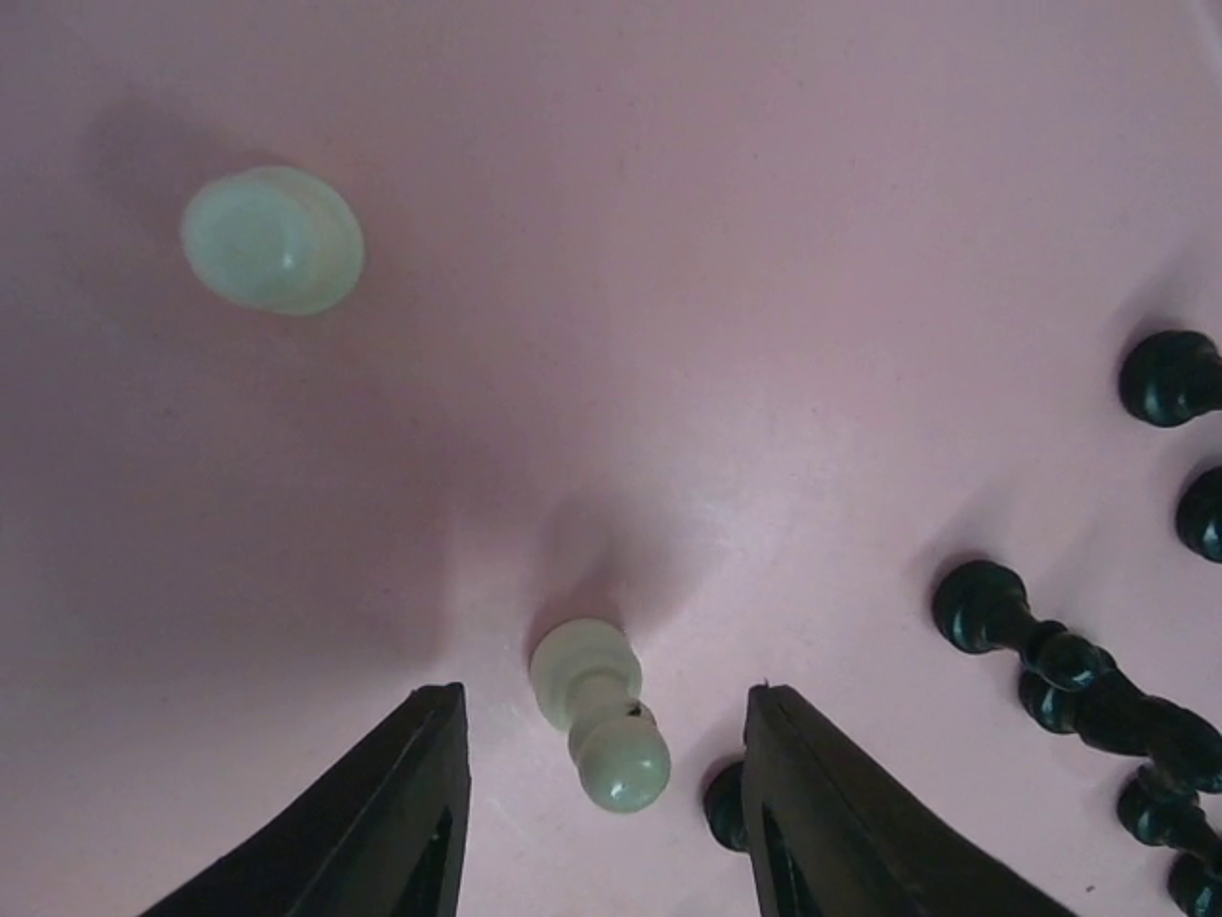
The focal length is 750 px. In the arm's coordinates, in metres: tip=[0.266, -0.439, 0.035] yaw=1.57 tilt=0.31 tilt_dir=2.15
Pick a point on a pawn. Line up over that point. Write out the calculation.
Pawn: at (1173, 371)
Spot straight below the gripper: (609, 731)
Gap right in the picture ≈ 0.094 m
Gap up in the picture ≈ 0.041 m
Picture right, in the arm's axes = (cos(yaw), sin(yaw)) = (cos(1.57), sin(1.57)) = (0.001, 1.000)
Picture up, in the arm's axes = (-sin(yaw), cos(yaw)) = (-1.000, 0.001)
Move = gap right * picture right + gap up * picture up = 0.094 * (0.001, 1.000) + 0.041 * (-1.000, 0.001) = (-0.041, 0.094) m
Target = tip + move = (0.266, -0.439) + (-0.041, 0.094) = (0.225, -0.345) m
Distance to move = sqrt((-0.041)^2 + 0.094^2) = 0.103 m
Lined up already (within 0.02 m)? 0.103 >= 0.02, so no
